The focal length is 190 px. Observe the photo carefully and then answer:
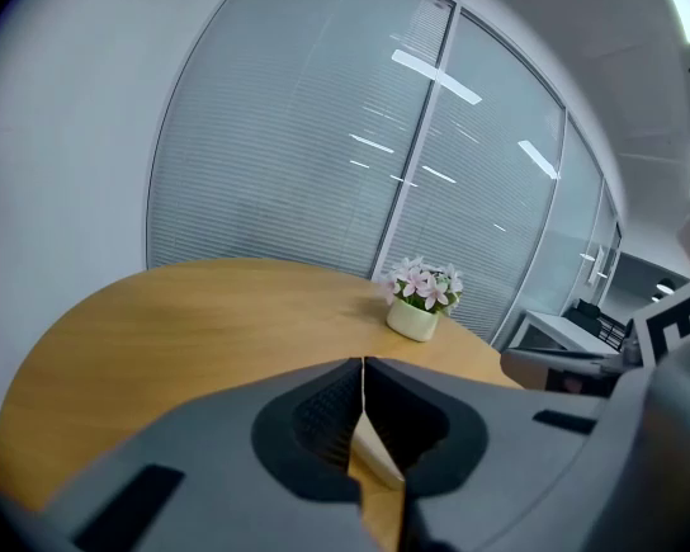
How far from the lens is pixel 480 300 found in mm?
997

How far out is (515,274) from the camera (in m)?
0.973

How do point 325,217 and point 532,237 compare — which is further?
point 532,237

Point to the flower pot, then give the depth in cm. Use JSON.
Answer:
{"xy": [423, 300], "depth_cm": 41.4}

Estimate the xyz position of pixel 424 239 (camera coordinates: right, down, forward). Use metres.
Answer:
(0.357, -0.166, 0.809)

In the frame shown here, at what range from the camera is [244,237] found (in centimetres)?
70.1

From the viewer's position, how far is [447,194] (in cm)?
74.1

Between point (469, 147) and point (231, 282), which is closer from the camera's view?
point (231, 282)

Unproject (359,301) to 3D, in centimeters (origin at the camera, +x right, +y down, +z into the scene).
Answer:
(4.2, 7.4, 54.7)

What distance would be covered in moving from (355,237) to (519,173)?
99.0 centimetres

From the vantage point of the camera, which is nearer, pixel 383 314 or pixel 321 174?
pixel 383 314

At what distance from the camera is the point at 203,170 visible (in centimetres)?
58.2

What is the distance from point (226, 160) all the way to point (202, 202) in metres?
0.185

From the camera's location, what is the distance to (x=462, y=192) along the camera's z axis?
0.742 m

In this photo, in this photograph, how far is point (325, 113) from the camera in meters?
0.567

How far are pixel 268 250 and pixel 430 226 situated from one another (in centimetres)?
70.0

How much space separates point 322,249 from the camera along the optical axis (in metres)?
0.764

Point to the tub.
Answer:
[381,462]

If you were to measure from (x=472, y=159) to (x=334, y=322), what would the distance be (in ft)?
3.029
